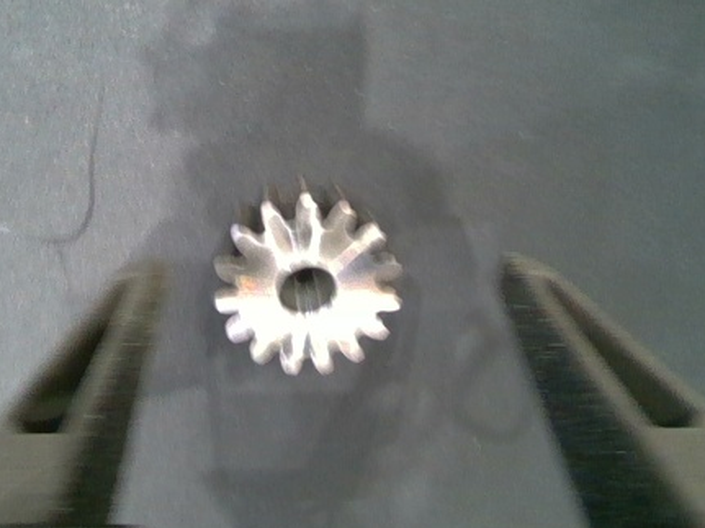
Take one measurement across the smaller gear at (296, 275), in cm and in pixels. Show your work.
Actual span ≈ 4.1 cm
Edge pixels: (258, 234), (359, 342)
Span in the image = √((359 - 258)² + (342 - 234)²) = 148 px
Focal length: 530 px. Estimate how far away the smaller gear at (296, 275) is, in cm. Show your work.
Distance = focal length · actual span / span in the image = 530 · 4.1 / 148 = 14.7 cm
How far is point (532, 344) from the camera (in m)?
0.11
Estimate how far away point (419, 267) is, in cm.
17.0
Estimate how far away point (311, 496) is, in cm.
20.7
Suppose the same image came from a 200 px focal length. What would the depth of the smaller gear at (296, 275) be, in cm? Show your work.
Distance = focal length · actual span / span in the image = 200 · 4.1 / 148 = 5.5 cm
